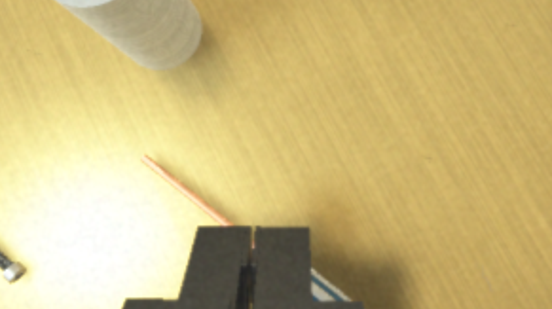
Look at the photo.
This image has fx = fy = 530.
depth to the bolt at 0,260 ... 20.5 cm.
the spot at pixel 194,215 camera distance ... 20.5 cm.
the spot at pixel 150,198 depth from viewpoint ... 20.8 cm.
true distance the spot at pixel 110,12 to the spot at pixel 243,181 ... 8.2 cm.
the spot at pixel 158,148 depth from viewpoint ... 21.0 cm.
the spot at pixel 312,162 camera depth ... 20.3 cm.
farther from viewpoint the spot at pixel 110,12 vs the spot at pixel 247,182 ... The spot at pixel 247,182.
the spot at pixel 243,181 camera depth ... 20.5 cm.
